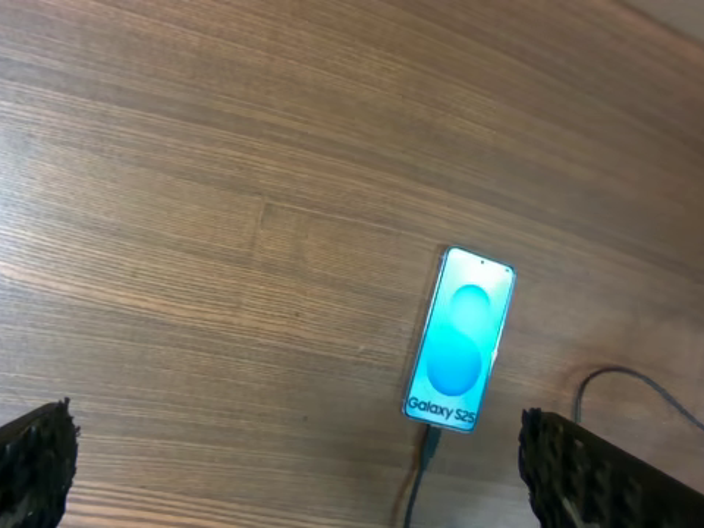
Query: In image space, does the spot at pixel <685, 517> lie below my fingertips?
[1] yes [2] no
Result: [1] yes
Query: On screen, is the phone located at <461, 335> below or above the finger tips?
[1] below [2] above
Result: [2] above
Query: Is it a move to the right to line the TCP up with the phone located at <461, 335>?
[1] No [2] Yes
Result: [2] Yes
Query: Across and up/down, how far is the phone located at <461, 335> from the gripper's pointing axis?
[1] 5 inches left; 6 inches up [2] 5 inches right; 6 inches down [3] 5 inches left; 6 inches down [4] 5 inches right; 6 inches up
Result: [2] 5 inches right; 6 inches down
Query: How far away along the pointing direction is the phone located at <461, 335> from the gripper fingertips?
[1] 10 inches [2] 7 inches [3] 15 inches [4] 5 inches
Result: [1] 10 inches
